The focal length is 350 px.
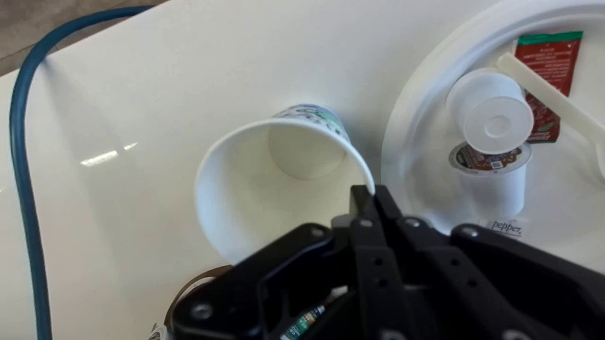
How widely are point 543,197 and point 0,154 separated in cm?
45.5

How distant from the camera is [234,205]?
203 mm

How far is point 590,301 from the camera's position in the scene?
3.54 inches

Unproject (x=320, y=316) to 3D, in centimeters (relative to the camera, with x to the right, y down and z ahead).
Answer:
(0.4, 3.6, 8.7)

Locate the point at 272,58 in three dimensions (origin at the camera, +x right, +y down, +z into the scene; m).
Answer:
(-0.023, -0.081, 0.248)

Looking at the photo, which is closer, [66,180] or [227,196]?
[227,196]

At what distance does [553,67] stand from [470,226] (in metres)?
0.17

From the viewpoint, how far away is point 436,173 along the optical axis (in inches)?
10.52

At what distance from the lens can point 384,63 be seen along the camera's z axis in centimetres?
24.1

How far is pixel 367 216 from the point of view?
134 millimetres

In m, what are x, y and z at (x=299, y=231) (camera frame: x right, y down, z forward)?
(-0.002, 0.021, 0.121)

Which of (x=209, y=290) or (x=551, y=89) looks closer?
(x=209, y=290)

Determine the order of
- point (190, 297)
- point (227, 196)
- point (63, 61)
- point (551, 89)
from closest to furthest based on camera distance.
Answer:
point (190, 297)
point (227, 196)
point (551, 89)
point (63, 61)

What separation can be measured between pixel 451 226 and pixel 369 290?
8.72 inches

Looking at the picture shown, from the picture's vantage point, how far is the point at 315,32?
0.781 ft

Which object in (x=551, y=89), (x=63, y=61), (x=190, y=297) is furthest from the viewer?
(x=63, y=61)

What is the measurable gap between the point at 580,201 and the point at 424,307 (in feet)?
0.83

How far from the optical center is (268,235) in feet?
0.69

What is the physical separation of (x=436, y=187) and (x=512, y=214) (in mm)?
54

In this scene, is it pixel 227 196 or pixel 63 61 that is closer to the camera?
pixel 227 196

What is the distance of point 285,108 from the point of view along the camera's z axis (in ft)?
0.86

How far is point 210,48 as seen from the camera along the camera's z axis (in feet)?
0.82

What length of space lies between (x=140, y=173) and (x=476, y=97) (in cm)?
26.4
